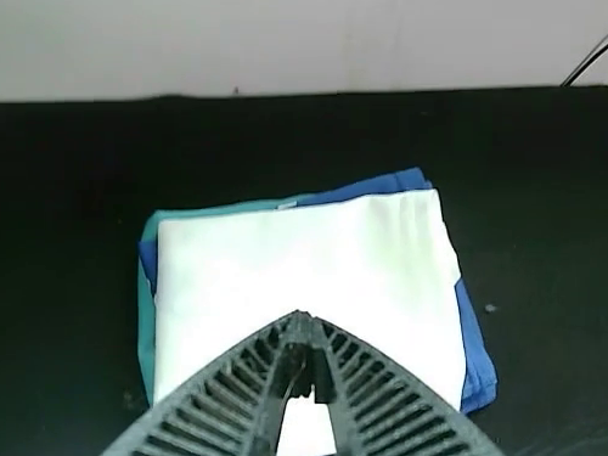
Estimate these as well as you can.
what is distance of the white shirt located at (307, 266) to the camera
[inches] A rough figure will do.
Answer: 13
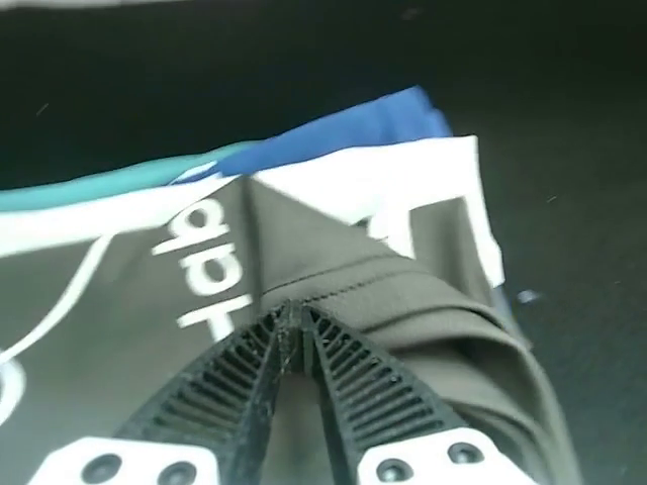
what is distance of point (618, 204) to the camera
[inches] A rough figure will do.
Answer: 9
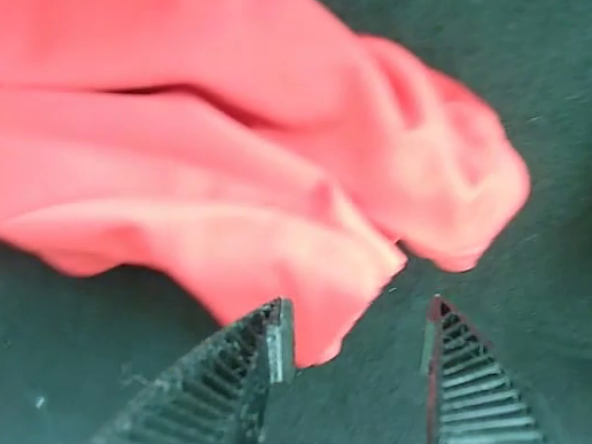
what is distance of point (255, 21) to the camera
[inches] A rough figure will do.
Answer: 7
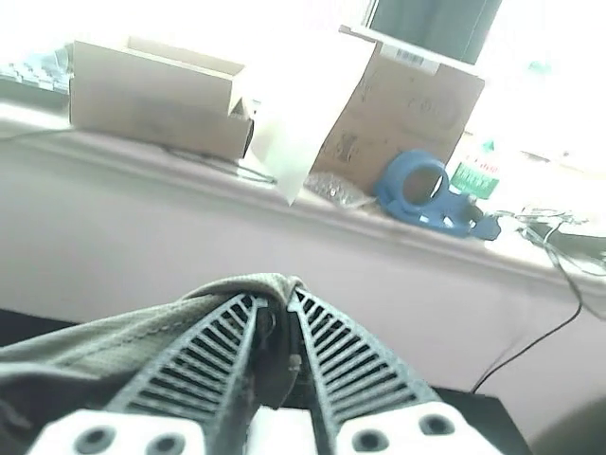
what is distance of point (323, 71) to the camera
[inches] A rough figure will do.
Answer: 22
